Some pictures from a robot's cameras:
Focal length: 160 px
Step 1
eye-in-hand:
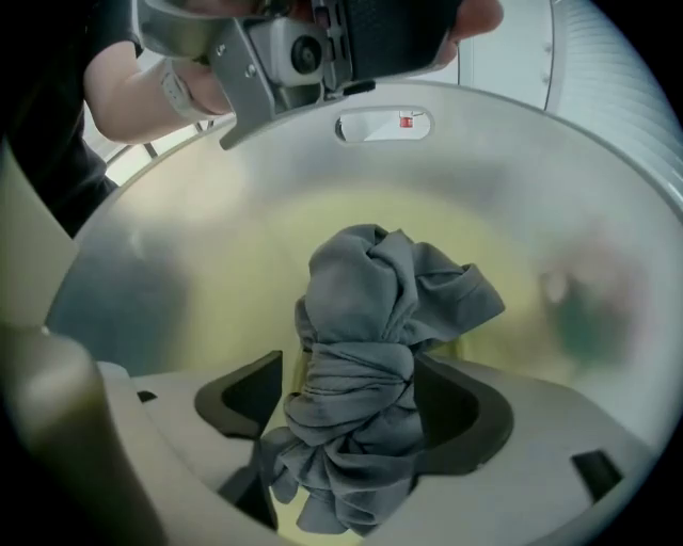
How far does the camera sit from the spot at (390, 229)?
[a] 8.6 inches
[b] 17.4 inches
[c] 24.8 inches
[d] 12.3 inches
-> [d] 12.3 inches
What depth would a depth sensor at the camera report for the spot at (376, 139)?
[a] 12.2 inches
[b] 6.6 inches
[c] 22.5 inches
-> [c] 22.5 inches
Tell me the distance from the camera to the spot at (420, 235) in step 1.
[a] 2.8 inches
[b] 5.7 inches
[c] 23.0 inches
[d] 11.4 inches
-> [d] 11.4 inches
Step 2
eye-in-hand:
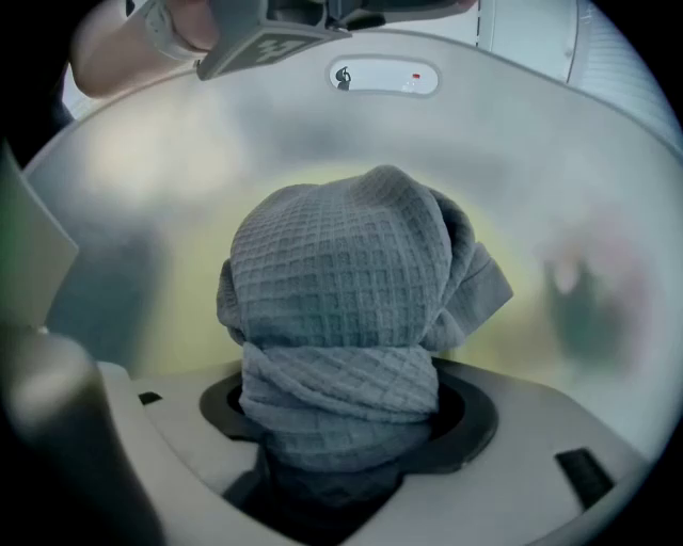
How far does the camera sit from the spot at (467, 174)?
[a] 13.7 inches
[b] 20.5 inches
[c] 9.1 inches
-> [a] 13.7 inches
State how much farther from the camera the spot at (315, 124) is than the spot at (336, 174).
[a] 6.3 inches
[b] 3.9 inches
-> [b] 3.9 inches
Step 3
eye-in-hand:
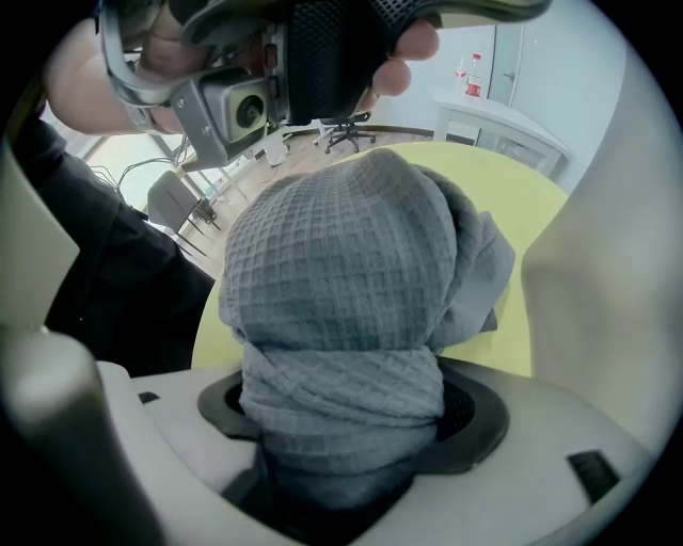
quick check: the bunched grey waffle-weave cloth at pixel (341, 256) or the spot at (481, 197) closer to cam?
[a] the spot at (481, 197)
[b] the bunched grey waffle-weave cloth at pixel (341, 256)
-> [b] the bunched grey waffle-weave cloth at pixel (341, 256)
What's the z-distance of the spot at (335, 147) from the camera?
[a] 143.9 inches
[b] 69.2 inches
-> [b] 69.2 inches
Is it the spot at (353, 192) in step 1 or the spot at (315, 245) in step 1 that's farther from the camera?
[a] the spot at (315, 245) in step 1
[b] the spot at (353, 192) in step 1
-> [b] the spot at (353, 192) in step 1
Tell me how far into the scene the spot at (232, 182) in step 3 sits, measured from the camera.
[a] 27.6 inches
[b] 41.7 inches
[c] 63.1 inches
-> [c] 63.1 inches
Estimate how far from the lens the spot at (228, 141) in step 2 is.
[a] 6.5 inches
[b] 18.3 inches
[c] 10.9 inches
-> [b] 18.3 inches
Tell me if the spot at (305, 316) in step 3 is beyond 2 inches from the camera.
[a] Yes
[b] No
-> [a] Yes
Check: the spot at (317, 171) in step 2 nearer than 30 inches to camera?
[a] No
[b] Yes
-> [b] Yes
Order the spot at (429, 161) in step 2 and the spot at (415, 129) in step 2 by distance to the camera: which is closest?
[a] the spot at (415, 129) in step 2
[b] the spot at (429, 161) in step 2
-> [b] the spot at (429, 161) in step 2
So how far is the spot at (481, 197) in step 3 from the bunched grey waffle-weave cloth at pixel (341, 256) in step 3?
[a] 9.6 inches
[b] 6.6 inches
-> [a] 9.6 inches
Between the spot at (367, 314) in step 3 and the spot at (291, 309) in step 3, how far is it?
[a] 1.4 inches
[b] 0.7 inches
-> [a] 1.4 inches
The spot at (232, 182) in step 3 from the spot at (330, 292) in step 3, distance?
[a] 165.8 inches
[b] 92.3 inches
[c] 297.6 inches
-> [b] 92.3 inches
